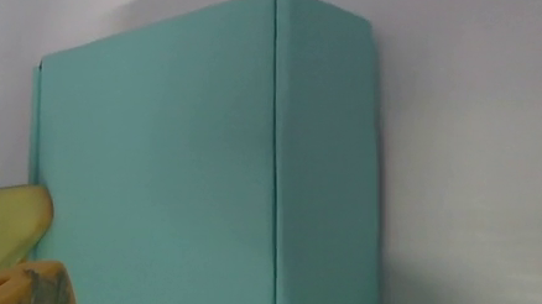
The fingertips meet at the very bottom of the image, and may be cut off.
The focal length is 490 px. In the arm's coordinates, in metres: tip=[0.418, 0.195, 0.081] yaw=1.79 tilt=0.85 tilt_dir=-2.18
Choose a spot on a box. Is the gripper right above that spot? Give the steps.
Box: at (196, 209)
Going straight down, the gripper lands at: (437, 252)
Gap right in the image ≈ -0.056 m
Gap up in the image ≈ 0.012 m
Image right, in the arm's axes = (cos(yaw), sin(yaw)) = (cos(1.79), sin(1.79)) = (-0.217, 0.976)
Image up, in the arm's axes = (-sin(yaw), cos(yaw)) = (-0.976, -0.217)
Move = gap right × image right + gap up × image up = -0.056 × (-0.217, 0.976) + 0.012 × (-0.976, -0.217) = (0.000, -0.057) m
Target = tip + move = (0.418, 0.195) + (0.000, -0.057) = (0.418, 0.138) m
Length of the move = √(0.000² + (-0.057)²) = 0.057 m
Lined up (within 0.02 m)? 0.057 ≥ 0.02, so no
